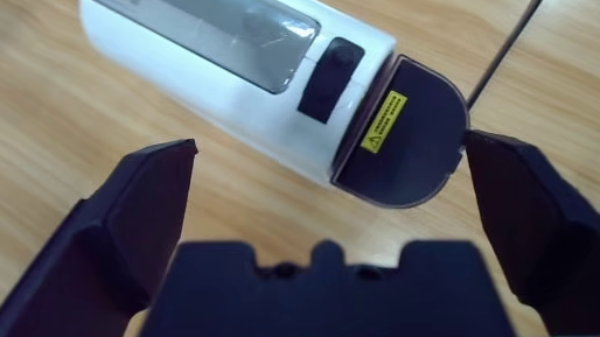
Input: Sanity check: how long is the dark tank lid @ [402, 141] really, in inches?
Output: 4.0 inches
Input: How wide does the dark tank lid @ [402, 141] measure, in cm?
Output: 6.7 centimeters
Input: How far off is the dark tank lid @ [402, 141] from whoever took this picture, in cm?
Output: 24.1 centimeters
